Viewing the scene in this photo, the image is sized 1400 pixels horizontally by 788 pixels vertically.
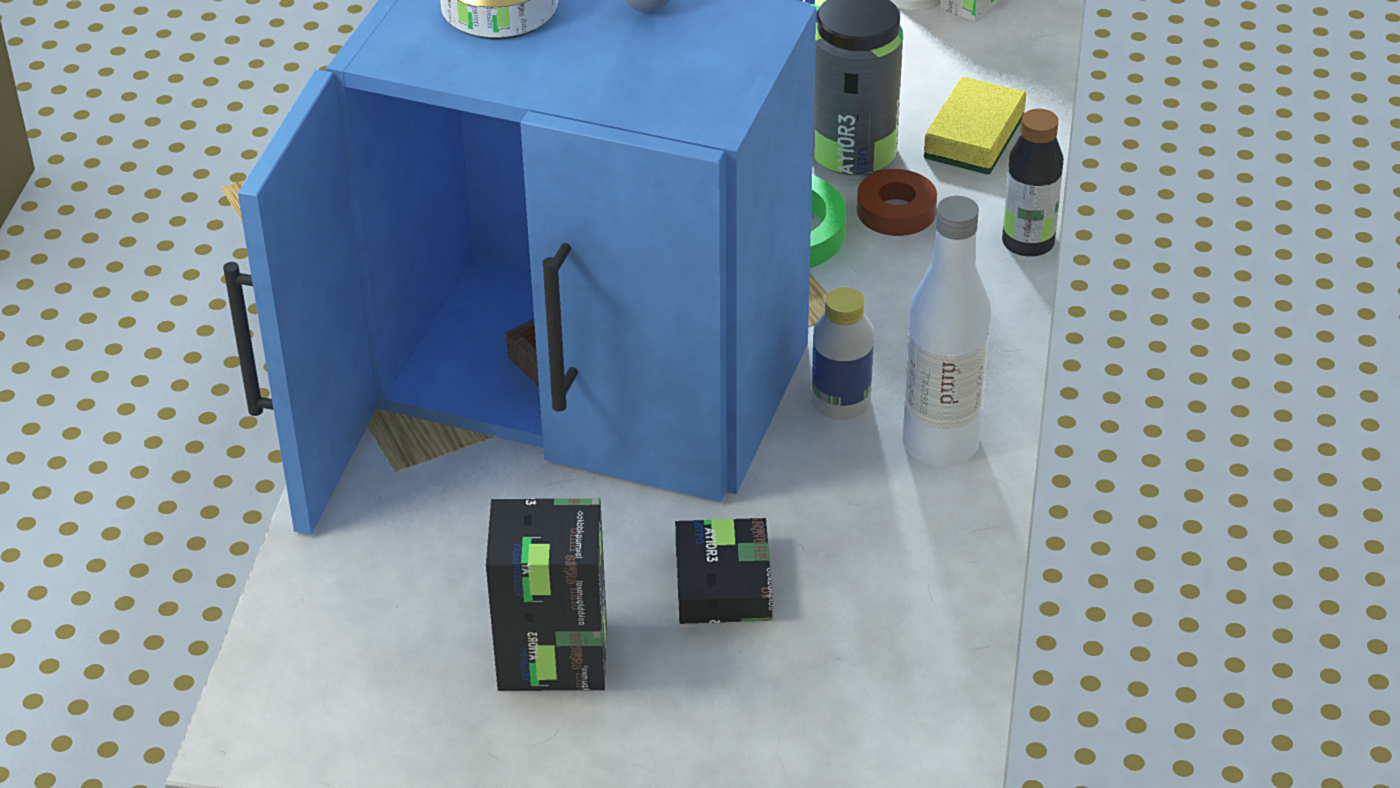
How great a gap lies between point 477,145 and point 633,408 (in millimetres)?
290

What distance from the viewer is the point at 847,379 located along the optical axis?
2014 millimetres

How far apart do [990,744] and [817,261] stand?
52.9 centimetres

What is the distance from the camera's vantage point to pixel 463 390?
2052 mm

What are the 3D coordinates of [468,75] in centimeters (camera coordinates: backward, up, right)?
(-182.6, 22.5, -16.4)

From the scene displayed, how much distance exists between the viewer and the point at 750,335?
1.91m

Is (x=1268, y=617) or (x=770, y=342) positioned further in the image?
(x=1268, y=617)

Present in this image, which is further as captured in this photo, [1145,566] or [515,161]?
[1145,566]

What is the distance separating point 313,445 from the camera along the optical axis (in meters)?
1.92

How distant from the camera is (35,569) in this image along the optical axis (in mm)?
3059

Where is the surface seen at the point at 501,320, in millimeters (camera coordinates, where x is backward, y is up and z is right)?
(-2113, 60, -162)

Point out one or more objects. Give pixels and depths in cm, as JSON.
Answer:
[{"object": "jar", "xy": [857, 85], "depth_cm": 220.0}, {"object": "bottle", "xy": [1033, 186], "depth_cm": 213.7}]

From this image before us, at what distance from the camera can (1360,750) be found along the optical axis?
9.312 ft

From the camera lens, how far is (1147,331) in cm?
335.2

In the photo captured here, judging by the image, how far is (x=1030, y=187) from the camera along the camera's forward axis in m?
2.14

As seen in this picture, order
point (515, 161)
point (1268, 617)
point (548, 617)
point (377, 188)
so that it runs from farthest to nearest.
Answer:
point (1268, 617) > point (515, 161) > point (377, 188) > point (548, 617)

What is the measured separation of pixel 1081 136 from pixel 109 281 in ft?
4.46

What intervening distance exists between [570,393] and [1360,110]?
2.08 metres
